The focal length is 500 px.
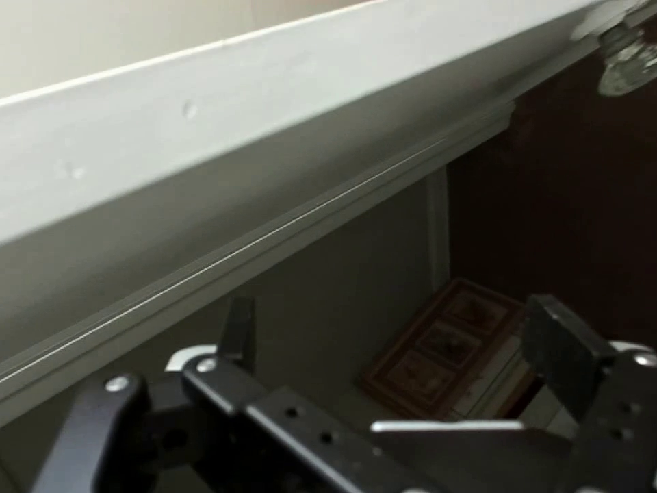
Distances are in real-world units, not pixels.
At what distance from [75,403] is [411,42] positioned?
202mm

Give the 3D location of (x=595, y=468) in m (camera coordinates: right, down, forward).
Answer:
(0.039, 0.033, 0.077)

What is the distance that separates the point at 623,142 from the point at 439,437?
4.810 feet

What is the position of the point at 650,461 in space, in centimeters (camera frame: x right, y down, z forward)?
(5.0, 3.3, 8.1)

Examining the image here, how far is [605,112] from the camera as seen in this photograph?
133.1 cm

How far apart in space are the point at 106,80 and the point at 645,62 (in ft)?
1.46

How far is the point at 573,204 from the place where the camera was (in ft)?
4.94

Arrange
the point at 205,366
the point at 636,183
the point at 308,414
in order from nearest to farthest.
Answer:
1. the point at 308,414
2. the point at 205,366
3. the point at 636,183

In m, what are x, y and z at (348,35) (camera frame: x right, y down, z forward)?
(0.008, -0.086, 0.206)

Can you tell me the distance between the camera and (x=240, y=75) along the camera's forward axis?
0.585 ft

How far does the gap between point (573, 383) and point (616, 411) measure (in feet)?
0.14

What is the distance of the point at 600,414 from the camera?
0.09 m

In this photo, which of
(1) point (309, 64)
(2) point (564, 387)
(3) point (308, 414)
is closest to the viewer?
(3) point (308, 414)

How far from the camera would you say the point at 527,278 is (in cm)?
176.9

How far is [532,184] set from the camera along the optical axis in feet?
5.15

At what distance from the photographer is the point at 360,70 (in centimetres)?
21.4

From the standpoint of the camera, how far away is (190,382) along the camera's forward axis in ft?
0.35

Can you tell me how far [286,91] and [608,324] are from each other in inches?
67.29

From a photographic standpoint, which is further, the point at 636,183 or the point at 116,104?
the point at 636,183

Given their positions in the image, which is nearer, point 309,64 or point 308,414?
point 308,414

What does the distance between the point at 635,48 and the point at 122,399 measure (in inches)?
19.67

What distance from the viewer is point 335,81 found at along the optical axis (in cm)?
20.7

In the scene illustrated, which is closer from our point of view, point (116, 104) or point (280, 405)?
point (280, 405)
